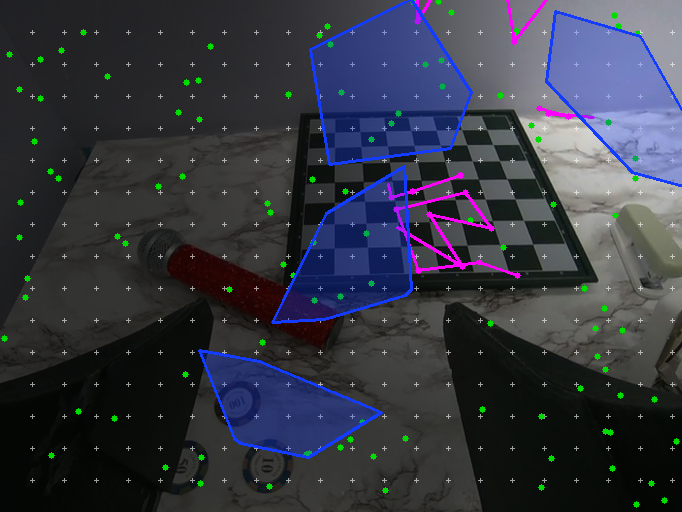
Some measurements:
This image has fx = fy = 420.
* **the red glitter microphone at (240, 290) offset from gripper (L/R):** Left by 3.6 inches
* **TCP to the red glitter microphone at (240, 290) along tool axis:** 6.0 inches
